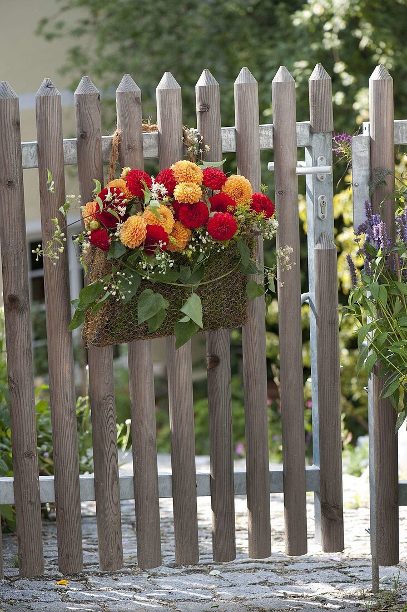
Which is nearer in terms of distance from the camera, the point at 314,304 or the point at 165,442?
the point at 314,304

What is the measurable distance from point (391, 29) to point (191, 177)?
860cm

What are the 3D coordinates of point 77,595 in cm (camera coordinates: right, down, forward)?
(-49, 111, 519)

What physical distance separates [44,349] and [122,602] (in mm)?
9357

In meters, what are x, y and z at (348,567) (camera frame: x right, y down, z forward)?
(0.61, 1.11, 5.69)

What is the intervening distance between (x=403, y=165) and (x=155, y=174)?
5171 millimetres

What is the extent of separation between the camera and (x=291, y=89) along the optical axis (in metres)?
4.95

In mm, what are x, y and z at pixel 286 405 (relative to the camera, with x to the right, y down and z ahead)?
(319, 383, 5199)

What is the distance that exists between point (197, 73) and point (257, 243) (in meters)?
9.11

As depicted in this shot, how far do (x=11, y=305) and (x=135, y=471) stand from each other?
79 cm

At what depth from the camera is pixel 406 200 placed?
483 cm

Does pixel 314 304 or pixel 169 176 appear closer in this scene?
pixel 169 176

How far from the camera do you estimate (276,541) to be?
6.63 metres

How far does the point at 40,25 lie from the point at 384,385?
357 inches

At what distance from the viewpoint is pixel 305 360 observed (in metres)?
12.8

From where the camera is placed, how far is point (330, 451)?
5230mm

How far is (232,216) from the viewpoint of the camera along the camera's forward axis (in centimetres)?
433

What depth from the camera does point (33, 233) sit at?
1288cm

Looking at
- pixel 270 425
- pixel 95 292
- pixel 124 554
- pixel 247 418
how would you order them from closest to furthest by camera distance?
pixel 95 292, pixel 247 418, pixel 124 554, pixel 270 425

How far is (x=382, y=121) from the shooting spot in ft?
16.4

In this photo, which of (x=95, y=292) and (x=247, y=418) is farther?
(x=247, y=418)

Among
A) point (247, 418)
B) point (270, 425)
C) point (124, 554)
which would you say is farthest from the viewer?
point (270, 425)

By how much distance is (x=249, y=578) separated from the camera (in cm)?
556
